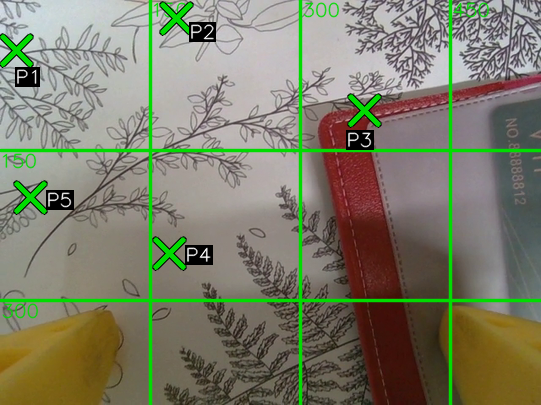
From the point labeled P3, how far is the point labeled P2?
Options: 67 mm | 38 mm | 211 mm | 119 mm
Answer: 67 mm
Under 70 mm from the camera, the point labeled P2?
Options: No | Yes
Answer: No
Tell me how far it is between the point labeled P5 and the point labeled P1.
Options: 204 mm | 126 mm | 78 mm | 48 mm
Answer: 48 mm
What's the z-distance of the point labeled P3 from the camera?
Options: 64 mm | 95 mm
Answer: 95 mm
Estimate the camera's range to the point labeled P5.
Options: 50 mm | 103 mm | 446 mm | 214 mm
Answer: 103 mm
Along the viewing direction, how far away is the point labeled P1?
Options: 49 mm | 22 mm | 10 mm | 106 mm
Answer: 106 mm
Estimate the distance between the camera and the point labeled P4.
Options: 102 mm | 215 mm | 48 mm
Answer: 102 mm
